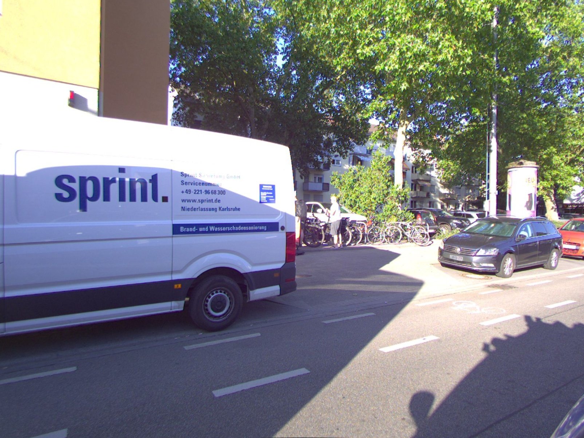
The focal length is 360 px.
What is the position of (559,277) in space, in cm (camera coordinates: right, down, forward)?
(676, 141, 896)

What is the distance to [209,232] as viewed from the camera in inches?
184

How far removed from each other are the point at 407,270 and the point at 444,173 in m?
47.4

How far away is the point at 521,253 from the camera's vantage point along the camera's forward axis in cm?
914

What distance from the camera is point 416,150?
27341 mm

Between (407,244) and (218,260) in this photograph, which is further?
(407,244)

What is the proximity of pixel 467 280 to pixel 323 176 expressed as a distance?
41945mm

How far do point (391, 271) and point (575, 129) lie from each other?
2216cm

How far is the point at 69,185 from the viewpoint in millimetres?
3893

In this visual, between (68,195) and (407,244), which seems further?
(407,244)

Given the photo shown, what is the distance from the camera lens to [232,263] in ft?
15.9

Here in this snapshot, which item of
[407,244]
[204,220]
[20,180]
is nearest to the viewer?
[20,180]

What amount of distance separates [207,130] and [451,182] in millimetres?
53636

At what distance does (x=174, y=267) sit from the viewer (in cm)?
446

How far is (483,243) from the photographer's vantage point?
885 centimetres

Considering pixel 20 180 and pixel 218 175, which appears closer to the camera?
pixel 20 180

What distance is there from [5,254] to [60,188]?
30.9 inches

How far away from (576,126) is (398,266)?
20712mm

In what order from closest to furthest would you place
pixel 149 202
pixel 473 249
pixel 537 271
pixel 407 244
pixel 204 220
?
pixel 149 202 → pixel 204 220 → pixel 473 249 → pixel 537 271 → pixel 407 244

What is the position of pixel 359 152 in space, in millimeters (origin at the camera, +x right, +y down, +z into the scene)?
(9696, -9197, 51669)

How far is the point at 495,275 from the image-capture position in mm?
9029

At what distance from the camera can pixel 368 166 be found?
1735 cm

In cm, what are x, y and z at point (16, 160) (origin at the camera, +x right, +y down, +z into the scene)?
(-276, -56, 372)
